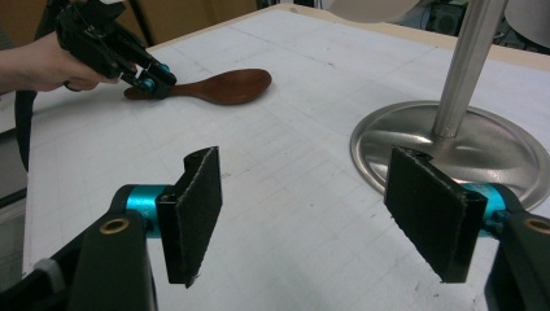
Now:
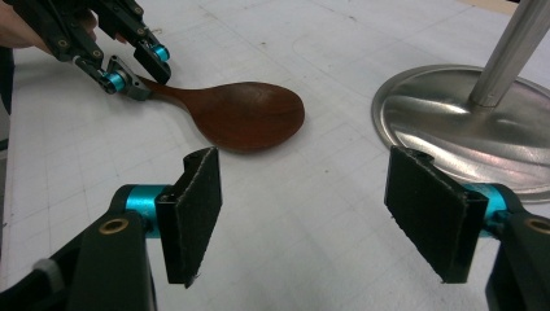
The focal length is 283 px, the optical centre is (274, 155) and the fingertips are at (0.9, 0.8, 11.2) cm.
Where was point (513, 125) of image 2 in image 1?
[471, 150]
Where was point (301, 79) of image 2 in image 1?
[287, 123]
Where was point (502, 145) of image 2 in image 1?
[464, 170]
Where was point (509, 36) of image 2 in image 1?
[456, 68]
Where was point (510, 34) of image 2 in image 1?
[457, 65]
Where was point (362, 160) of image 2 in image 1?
[343, 192]
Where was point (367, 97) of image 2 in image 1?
[346, 136]
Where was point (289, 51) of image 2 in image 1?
[276, 98]
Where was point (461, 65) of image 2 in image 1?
[428, 101]
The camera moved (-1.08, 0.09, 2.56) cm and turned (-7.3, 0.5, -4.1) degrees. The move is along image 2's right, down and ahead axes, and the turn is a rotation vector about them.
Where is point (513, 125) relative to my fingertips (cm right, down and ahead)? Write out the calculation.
Same point in image 1: (471, 150)
Lens distortion: small
With the camera's turn undone = (471, 150) rotated by (7.3, -0.5, 4.1) degrees = (470, 128)
Shift in x = 470 - 513 = -43 px
Pixels from centre = 470 - 274 = 196 px
Depth = (focal length × move right - pixels from centre × move ahead) / shift = (283 × (-1.08) - 196 × 2.56) / (-43) = (-305.64 - 501.76) / (-43) = -807.4 / (-43) = 18.8 cm
Right of the camera ≈ 16.0 cm
Down from the camera ≈ -2.1 cm
Offset = (right, down, depth) - fingertips = (16.0, -2.1, 18.8) - (0.9, 0.8, 11.2) = (15.1, -2.9, 7.6) cm
If I closed now, would that point be between the fingertips? no
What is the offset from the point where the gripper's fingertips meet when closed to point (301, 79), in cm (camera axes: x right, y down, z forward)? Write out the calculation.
Same point in image 1: (287, 123)
Lens distortion: small
With the camera's turn undone = (287, 123) rotated by (7.3, -0.5, 4.1) degrees = (288, 87)
Shift in x = 288 - 301 = -13 px
Pixels from centre = 288 - 274 = 14 px
Depth = (focal length × move right - pixels from centre × move ahead) / shift = (283 × (-1.08) - 14 × 2.56) / (-13) = (-305.64 - 35.84) / (-13) = -341.48 / (-13) = 26.3 cm
Right of the camera = (x - centre x) × depth / focal length = (301 - 274) × 26.3 / 283 = 2.5 cm
Down from the camera = (y - centre y) × depth / focal length = (79 - 155) × 26.3 / 283 = -7.1 cm
Offset = (right, down, depth) - fingertips = (2.5, -7.1, 26.3) - (0.9, 0.8, 11.2) = (1.6, -7.9, 15.1) cm
If I closed now, would that point be between the fingertips? no
